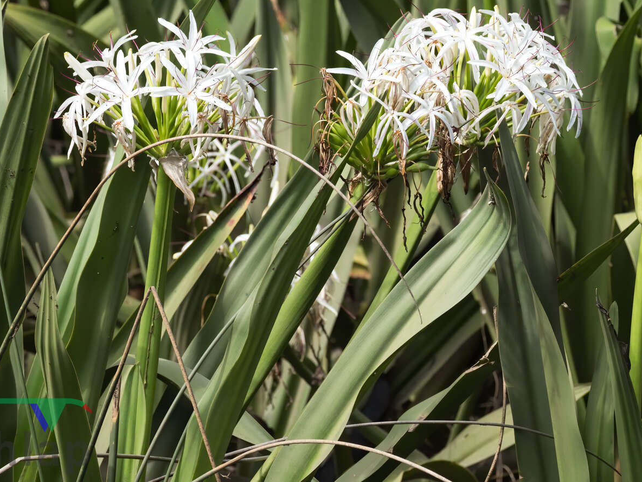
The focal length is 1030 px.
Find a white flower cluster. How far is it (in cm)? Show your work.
Pixel: (462, 81)
Endpoints: (330, 71), (573, 76)
Size in the image = √((573 − 330)² + (76 − 71)²) = 243 px
Real size ≈ 25.1 cm
Distance from the camera = focal length × real size / size in the image = 1030 × 25.1 / 243 = 106.4 cm
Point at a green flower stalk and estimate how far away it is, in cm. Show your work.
Pixel: (165, 113)
Endpoints: (138, 451), (190, 13)
Size in the image = √((190 − 138)² + (451 − 13)²) = 441 px
Real size ≈ 45.1 cm
Distance from the camera = focal length × real size / size in the image = 1030 × 45.1 / 441 = 105.3 cm
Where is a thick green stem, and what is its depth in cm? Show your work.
Pixel: (156, 281)
Endpoints: (147, 434), (163, 170)
Size in the image = √((163 − 147)² + (434 − 170)²) = 264 px
Real size ≈ 26.7 cm
Distance from the camera = focal length × real size / size in the image = 1030 × 26.7 / 264 = 104.2 cm
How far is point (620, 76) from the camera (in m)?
1.50
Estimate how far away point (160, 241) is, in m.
1.03
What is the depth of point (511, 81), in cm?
103.3
